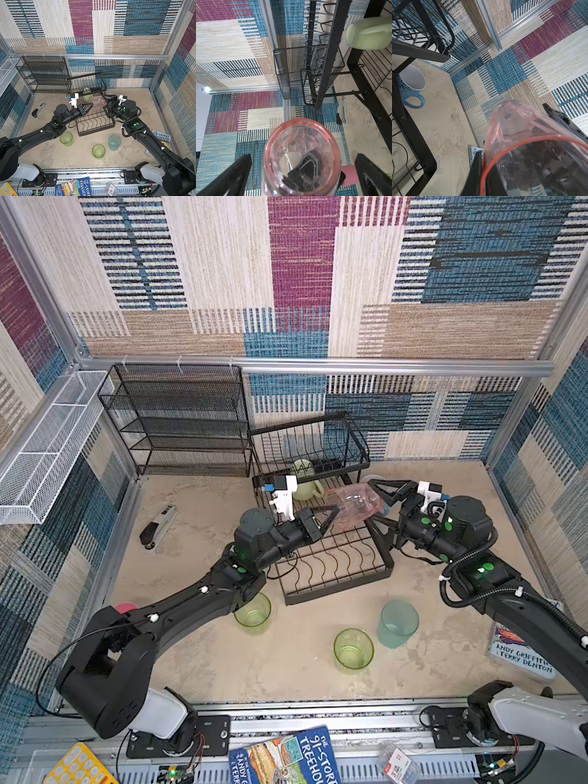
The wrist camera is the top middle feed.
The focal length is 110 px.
[request] Which side would I find the pale green mug seen at (368, 35) on relative to my fingers, left or right?
[A] right
[B] left
[reply] [A]
[request] Which one, up or down in the camera frame, makes the tool point straight at the pale green mug seen at (368, 35)?
[A] down
[B] up
[reply] [B]
[request] How much more must the gripper move forward for its fingers to be level with the pale green mug seen at (368, 35)?
[A] 28 centimetres
[B] 40 centimetres
[reply] [A]
